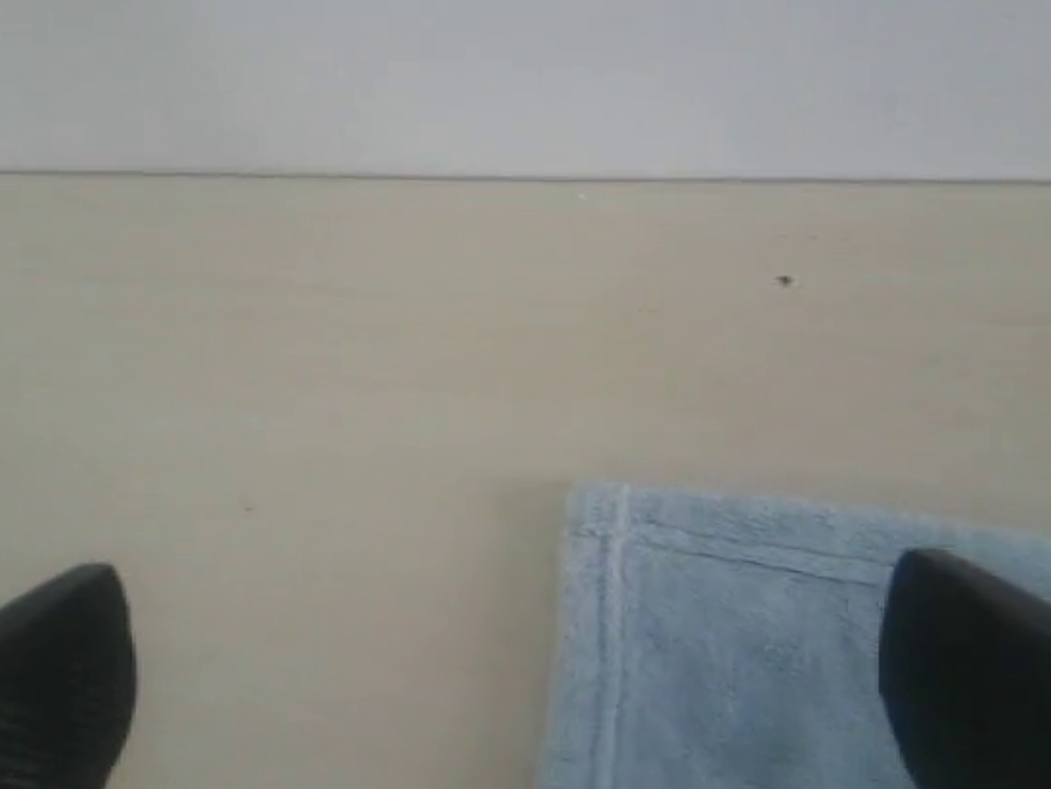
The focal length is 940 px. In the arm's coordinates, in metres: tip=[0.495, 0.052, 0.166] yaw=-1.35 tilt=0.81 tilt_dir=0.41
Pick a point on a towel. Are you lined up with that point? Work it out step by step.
Towel: at (726, 780)
Where the gripper would land, going straight down: (631, 778)
Gap right in the picture ~ 0.027 m
Gap up in the picture ~ -0.001 m
Picture right, in the arm's axes = (cos(yaw), sin(yaw)) = (cos(-1.35), sin(-1.35)) = (0.219, -0.976)
Picture up, in the arm's axes = (-sin(yaw), cos(yaw)) = (0.976, 0.219)
Move = gap right * picture right + gap up * picture up = 0.027 * (0.219, -0.976) + (-0.001) * (0.976, 0.219) = (0.005, -0.027) m
Target = tip + move = (0.495, 0.052) + (0.005, -0.027) = (0.500, 0.025) m
Distance to move = sqrt(0.005**2 + (-0.027)**2) = 0.027 m
Lined up (within 0.02 m)? 0.027 >= 0.02, so no
